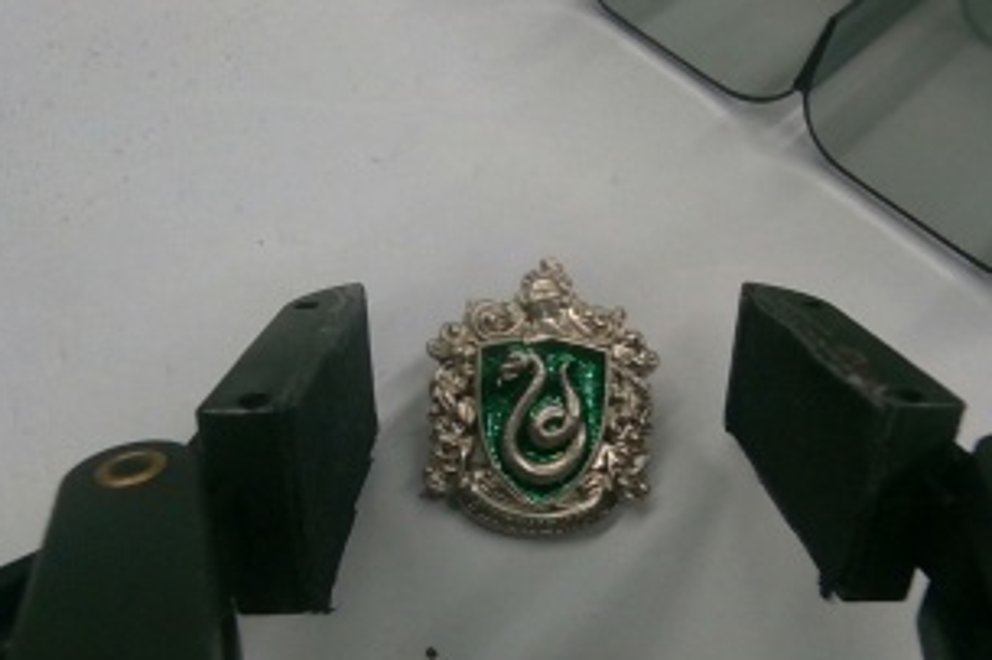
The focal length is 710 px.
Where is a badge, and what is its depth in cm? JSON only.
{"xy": [538, 385], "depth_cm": 10.1}
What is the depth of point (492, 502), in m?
0.101
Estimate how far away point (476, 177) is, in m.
0.133
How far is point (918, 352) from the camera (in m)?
0.122
